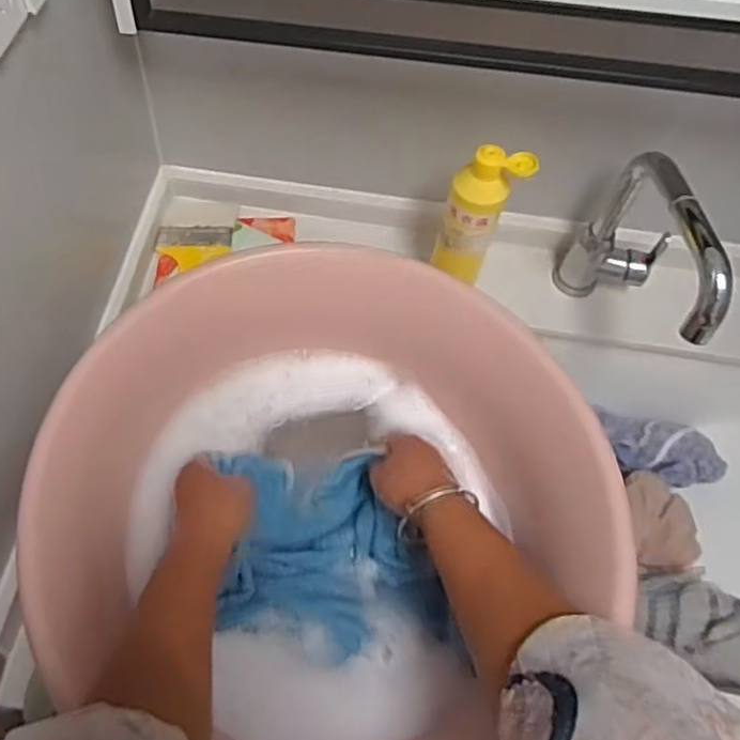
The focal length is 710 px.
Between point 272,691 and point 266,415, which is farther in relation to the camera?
point 266,415

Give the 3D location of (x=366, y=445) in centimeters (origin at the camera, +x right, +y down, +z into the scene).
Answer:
(-0.9, 6.6, 69.8)

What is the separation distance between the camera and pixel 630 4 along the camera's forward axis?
1.633 ft

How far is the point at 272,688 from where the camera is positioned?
586mm

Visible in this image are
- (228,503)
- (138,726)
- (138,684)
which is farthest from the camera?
(228,503)

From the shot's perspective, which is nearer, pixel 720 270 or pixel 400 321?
pixel 720 270

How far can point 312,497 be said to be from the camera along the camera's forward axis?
67.6 centimetres

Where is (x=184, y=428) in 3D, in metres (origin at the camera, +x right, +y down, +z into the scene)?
(-0.174, 0.051, 0.647)

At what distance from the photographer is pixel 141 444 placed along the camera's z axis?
61.8cm

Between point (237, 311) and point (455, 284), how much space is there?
0.649ft

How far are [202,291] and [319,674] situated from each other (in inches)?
12.69

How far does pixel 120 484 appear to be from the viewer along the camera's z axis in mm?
600

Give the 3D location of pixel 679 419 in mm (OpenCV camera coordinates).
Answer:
(352, 47, 909)

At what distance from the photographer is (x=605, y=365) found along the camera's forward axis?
918 mm

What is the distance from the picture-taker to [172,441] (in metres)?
0.639

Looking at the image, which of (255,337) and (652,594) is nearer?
(255,337)

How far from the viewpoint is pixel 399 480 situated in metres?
0.619

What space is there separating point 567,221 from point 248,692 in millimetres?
597

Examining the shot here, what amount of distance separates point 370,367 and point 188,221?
1.046 ft

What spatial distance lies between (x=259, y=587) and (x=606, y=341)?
18.74 inches

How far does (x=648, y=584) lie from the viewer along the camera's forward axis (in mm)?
806

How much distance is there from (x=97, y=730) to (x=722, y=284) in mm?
536

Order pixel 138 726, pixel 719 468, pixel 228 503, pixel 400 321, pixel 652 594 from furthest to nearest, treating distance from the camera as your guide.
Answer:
1. pixel 719 468
2. pixel 652 594
3. pixel 400 321
4. pixel 228 503
5. pixel 138 726
